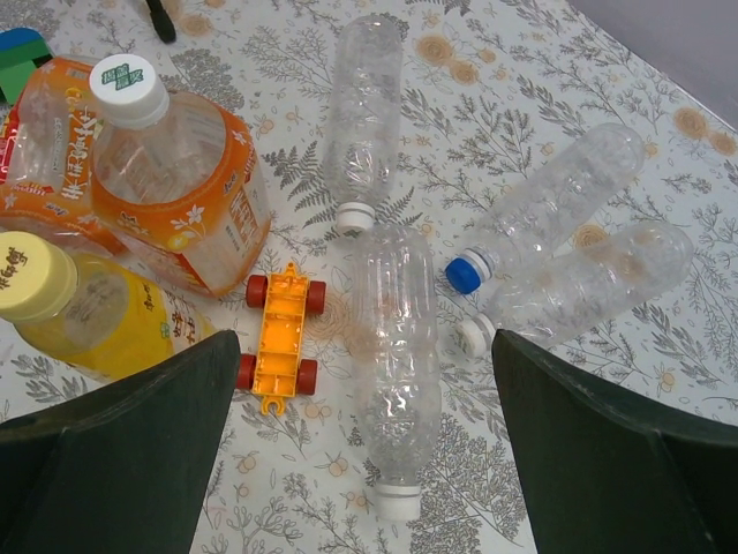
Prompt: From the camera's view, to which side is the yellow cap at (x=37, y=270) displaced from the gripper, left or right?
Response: left

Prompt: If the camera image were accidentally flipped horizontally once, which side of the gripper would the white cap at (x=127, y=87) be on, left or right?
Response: right

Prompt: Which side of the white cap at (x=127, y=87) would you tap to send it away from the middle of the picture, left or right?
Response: right

